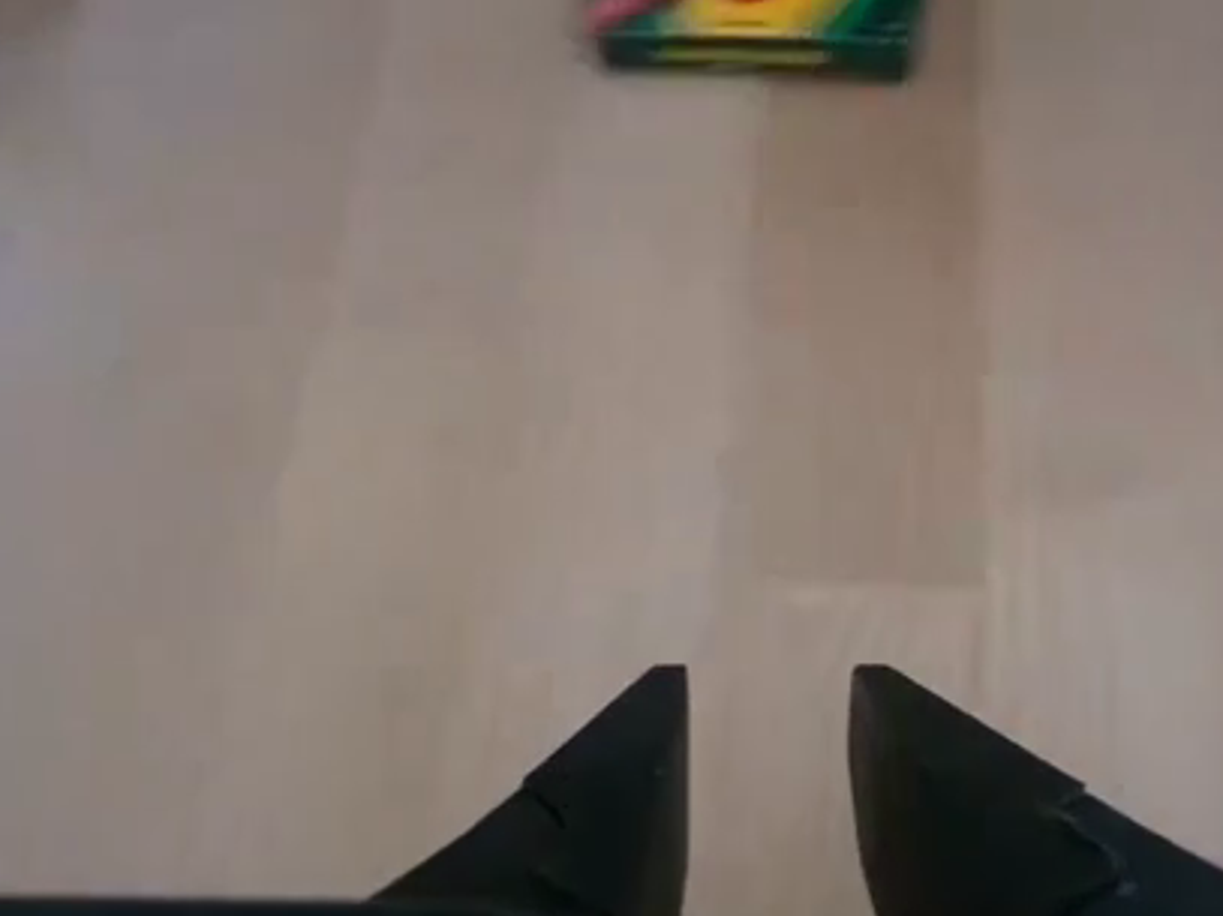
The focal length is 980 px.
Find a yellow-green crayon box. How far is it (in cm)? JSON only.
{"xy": [869, 46], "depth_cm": 20.8}
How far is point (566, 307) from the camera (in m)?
0.206
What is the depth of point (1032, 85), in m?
0.202
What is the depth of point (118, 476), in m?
0.214
